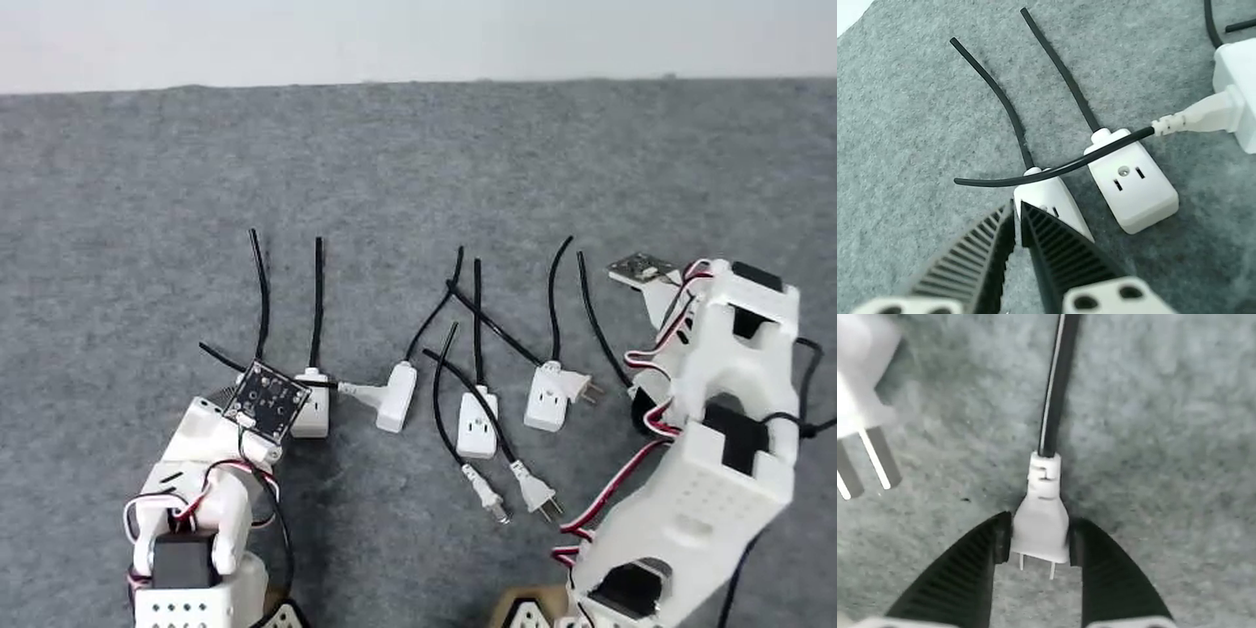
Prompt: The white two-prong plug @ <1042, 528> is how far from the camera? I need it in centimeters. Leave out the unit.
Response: 10.7

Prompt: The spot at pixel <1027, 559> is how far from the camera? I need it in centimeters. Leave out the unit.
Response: 13.4

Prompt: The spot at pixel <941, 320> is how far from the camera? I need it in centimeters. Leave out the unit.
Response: 9.1

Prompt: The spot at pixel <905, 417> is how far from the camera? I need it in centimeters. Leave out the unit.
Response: 11.1

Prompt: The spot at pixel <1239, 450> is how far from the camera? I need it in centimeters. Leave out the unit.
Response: 8.9

